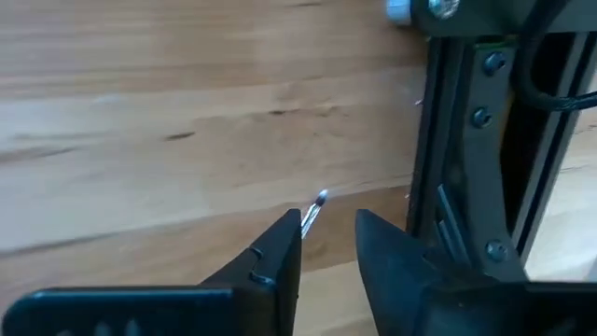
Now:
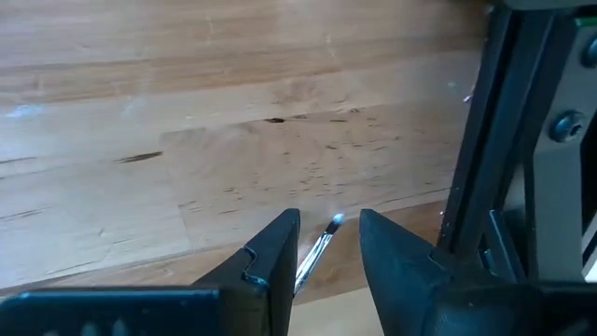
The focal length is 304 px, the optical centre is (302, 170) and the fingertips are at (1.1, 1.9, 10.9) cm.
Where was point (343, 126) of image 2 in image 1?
[326, 119]
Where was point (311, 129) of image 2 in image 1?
[303, 120]
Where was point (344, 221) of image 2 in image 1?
[329, 197]
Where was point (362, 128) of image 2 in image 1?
[340, 122]
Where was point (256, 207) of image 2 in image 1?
[262, 182]
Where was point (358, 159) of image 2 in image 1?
[339, 146]
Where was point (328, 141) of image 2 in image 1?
[316, 131]
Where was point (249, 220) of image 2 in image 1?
[256, 192]
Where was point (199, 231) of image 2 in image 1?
[217, 200]
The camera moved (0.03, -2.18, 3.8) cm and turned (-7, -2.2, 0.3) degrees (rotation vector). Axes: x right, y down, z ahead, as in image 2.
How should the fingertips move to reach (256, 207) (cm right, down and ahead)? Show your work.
In image 1: (262, 182)
Lens distortion: small
Corrected for the turn = (262, 182) rotated by (7, 2.2, -0.3) degrees = (274, 145)
Parallax in y = 145 - 207 = -62 px
Pixels from centre = 145 - 170 = -25 px
Depth = (focal length × move down - pixels from centre × move ahead) / parallax = (304 × (-2.18) - (-25) × 3.8) / (-62) = (-662.72 - (-95)) / (-62) = -567.72 / (-62) = 9.2 cm
Right of the camera = (x - centre x) × depth / focal length = (256 - 302) × 9.2 / 304 = -1.4 cm
Down from the camera = (y - centre y) × depth / focal length = (207 - 170) × 9.2 / 304 = 1.1 cm
From the fingertips = (right, down, depth) - fingertips = (-1.4, 1.1, 9.2) - (1.1, 1.9, 10.9) = (-2.5, -0.8, -1.7) cm
Between the fingers? maybe
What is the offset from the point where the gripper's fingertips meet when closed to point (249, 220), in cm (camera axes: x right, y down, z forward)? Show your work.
In image 1: (256, 192)
Lens distortion: small
Corrected for the turn = (256, 192) rotated by (7, 2.2, -0.3) degrees = (268, 155)
Parallax in y = 155 - 220 = -65 px
Pixels from centre = 155 - 170 = -15 px
Depth = (focal length × move down - pixels from centre × move ahead) / parallax = (304 × (-2.18) - (-15) × 3.8) / (-65) = (-662.72 - (-57)) / (-65) = -605.72 / (-65) = 9.3 cm
Right of the camera = (x - centre x) × depth / focal length = (249 - 302) × 9.3 / 304 = -1.6 cm
Down from the camera = (y - centre y) × depth / focal length = (220 - 170) × 9.3 / 304 = 1.5 cm
From the fingertips = (right, down, depth) - fingertips = (-1.6, 1.5, 9.3) - (1.1, 1.9, 10.9) = (-2.7, -0.4, -1.6) cm
Between the fingers? maybe
